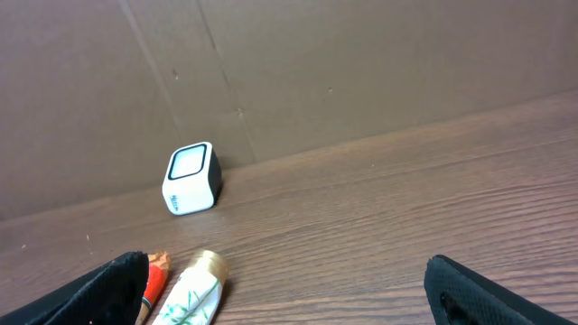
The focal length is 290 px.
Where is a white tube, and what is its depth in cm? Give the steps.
Position in the image: (191, 303)
Opposite edges: (176, 284), (216, 307)
Size in pixels = √((216 - 176)² + (307 - 284)²) = 46 px
Actual size ≈ 4.8 cm
Distance = focal length · actual size / size in pixels = 290 · 4.8 / 46 = 30.3 cm
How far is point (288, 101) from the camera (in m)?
0.604
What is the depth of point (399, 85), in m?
0.573
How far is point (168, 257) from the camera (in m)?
0.397
